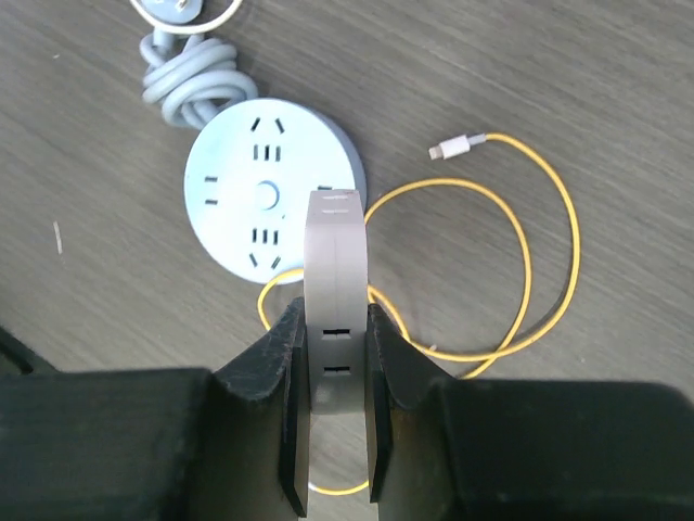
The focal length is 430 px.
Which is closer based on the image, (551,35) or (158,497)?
(158,497)

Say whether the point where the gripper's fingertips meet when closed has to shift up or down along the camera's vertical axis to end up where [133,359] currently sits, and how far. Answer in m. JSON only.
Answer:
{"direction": "down", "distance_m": 0.056}

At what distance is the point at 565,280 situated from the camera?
22.7cm

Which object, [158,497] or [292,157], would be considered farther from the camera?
[292,157]

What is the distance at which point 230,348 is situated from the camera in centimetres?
28.9

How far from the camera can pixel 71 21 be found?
27.5cm

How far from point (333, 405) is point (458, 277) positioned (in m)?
0.138

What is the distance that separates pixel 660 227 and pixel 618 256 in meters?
0.023

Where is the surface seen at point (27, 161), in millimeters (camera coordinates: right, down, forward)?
(-233, -72, 304)

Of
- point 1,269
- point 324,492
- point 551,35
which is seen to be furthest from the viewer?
point 1,269

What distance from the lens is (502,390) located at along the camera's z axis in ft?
0.111

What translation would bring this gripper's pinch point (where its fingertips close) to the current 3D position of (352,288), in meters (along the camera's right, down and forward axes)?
(0.004, -0.011, -0.040)

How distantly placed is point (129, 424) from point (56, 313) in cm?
35.9

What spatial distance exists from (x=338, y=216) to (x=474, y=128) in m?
0.141

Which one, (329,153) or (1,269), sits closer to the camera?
(329,153)

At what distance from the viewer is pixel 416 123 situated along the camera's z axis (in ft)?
0.762

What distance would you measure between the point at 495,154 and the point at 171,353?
250 millimetres

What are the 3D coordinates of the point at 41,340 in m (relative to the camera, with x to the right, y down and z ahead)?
(-0.243, 0.063, 0.333)

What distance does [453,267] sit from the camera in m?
0.241

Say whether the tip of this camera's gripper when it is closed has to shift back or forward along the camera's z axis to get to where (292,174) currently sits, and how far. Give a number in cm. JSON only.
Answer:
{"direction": "forward", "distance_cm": 7.3}

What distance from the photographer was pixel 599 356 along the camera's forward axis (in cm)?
23.0

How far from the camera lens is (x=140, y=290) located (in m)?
0.299

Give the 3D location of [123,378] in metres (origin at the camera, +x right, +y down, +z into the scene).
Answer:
(-0.018, 0.010, 0.034)

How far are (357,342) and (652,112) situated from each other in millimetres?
194

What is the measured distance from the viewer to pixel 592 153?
0.700 feet

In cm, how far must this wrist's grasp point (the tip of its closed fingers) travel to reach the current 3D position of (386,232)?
10.6

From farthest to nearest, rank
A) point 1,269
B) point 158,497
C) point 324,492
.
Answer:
1. point 1,269
2. point 324,492
3. point 158,497
